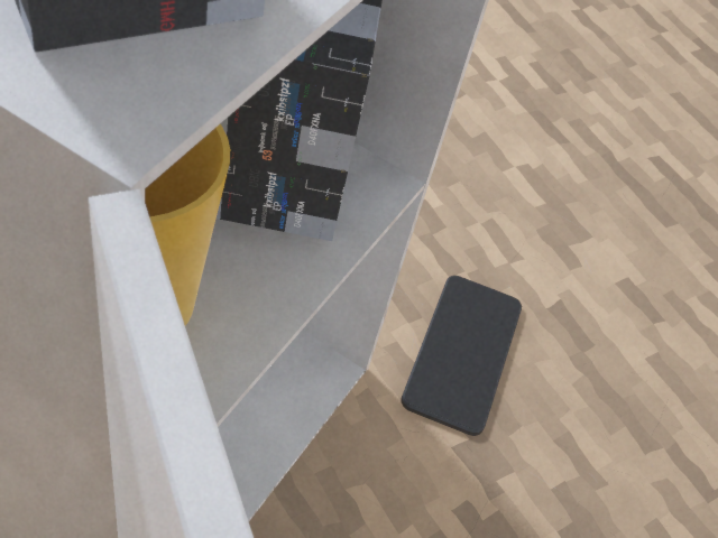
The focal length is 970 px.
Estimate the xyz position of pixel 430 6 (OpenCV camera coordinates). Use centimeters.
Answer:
(3.7, -13.6, 50.2)

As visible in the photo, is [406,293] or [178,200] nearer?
[178,200]

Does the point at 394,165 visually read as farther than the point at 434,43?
Yes

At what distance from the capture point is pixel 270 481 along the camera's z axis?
692 mm

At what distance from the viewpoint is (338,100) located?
46.5 cm

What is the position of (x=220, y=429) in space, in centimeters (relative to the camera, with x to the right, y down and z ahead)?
(-10.1, 11.8, 70.9)

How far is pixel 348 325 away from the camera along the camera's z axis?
734mm

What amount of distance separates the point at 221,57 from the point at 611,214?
2.215 feet

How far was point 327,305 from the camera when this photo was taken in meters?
0.73

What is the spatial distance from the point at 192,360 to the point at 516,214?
690 mm

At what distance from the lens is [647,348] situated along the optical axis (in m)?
0.83

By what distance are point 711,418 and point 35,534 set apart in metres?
0.53

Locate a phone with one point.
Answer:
[462,355]

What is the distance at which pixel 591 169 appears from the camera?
94.8 centimetres

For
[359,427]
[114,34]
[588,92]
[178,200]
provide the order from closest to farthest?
[114,34], [178,200], [359,427], [588,92]

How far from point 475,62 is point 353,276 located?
41.7 cm

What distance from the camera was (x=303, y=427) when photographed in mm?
722

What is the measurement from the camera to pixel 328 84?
0.46 m
